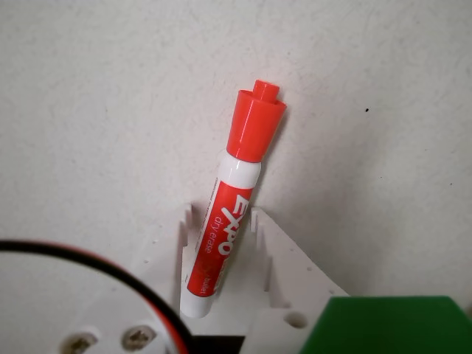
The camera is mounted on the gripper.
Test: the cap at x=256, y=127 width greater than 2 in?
No.
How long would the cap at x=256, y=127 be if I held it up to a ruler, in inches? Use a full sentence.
The physical length of the cap at x=256, y=127 comes to roughly 1.3 in.
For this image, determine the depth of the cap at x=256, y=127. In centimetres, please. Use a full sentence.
From the lens, the cap at x=256, y=127 is about 10.4 cm away.
